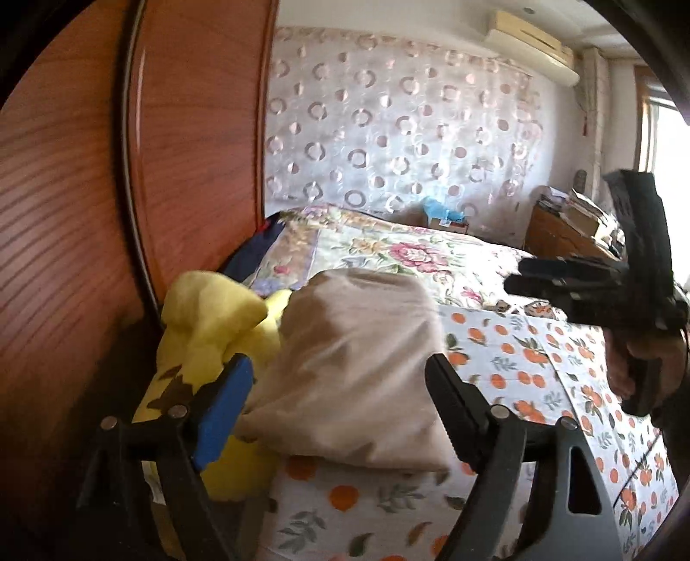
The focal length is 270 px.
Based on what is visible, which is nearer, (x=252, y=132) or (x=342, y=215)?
(x=252, y=132)

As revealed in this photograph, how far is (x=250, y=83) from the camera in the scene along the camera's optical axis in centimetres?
65.8

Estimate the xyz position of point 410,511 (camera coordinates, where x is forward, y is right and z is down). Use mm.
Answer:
(120, 46, 139)

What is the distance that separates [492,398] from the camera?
0.198 m

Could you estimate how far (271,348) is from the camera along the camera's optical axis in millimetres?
351

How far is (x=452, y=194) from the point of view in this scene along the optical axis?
66.96 inches

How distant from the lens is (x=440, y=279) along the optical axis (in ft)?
2.826

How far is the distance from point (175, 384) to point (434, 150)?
188.3 cm

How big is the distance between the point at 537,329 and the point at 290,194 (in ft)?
5.913

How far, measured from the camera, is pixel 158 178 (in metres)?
0.415

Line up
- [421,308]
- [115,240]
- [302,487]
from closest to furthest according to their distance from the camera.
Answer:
1. [302,487]
2. [421,308]
3. [115,240]

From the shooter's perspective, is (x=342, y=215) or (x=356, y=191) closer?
(x=342, y=215)

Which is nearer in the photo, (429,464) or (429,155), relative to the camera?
(429,464)

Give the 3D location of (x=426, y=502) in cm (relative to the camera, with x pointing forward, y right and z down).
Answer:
(12.5, 5.7, 13.7)

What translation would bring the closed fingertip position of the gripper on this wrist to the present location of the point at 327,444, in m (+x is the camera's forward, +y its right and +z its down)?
(0.005, -0.006, 0.053)

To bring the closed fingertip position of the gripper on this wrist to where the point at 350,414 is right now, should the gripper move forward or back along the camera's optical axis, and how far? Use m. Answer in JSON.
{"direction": "forward", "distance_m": 0.021}

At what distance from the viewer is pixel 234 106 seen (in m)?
0.621

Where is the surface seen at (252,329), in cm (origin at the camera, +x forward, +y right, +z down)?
(35.0, -11.6, 5.4)

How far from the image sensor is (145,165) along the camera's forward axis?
36.4 centimetres

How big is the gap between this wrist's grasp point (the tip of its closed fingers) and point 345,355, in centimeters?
5.3

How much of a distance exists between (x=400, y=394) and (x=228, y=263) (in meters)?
0.775

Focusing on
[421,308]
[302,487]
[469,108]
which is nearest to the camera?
[302,487]

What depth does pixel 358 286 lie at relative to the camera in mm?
266

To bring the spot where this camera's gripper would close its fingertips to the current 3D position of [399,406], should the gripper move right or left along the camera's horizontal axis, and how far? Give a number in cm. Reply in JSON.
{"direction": "right", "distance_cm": 4.1}

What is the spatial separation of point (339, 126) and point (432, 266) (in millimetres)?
1199

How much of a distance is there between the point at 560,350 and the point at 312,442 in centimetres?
32.7

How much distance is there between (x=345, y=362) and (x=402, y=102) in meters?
1.811
